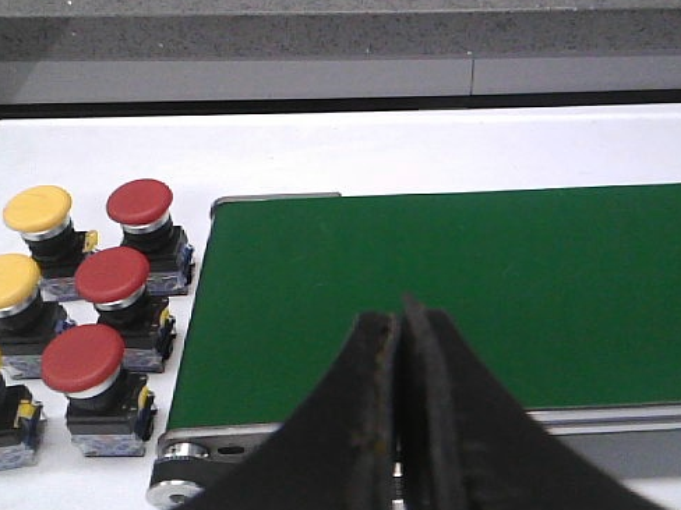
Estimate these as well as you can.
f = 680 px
<question>Which direction, right or left, should a viewer glance to move from the yellow button located at (38, 209) over to the green conveyor belt located at (614, 296) in this picture?
(A) left (B) right</question>
<answer>B</answer>
<question>Suppose the wrist-camera picture is spun 180 degrees. Of the yellow button located at (38, 209) or the green conveyor belt located at (614, 296), which ends up closer to the image's bottom?
(A) the yellow button (B) the green conveyor belt</question>
<answer>A</answer>
<question>If the arm picks up the yellow button located at (38, 209) and sets it down on the green conveyor belt located at (614, 296), is its sideways motion in the image rightward?
(A) no (B) yes</question>
<answer>B</answer>
